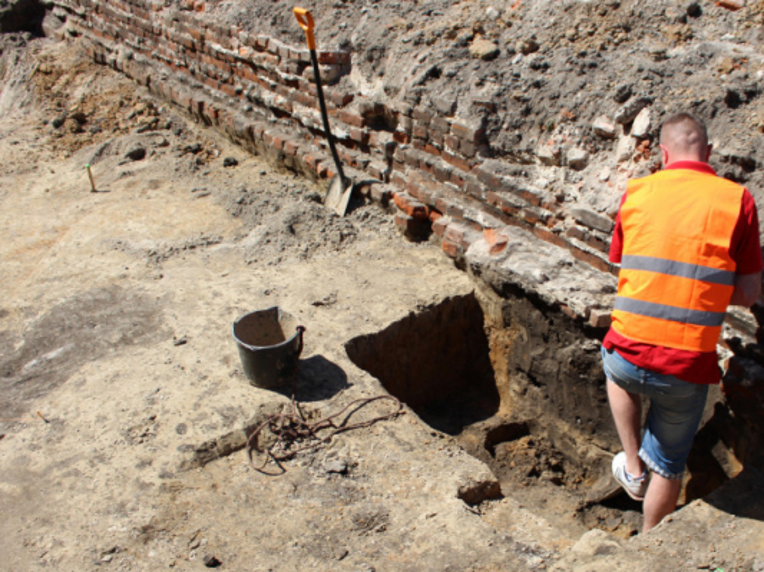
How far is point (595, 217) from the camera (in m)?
3.564
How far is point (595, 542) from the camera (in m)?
2.611
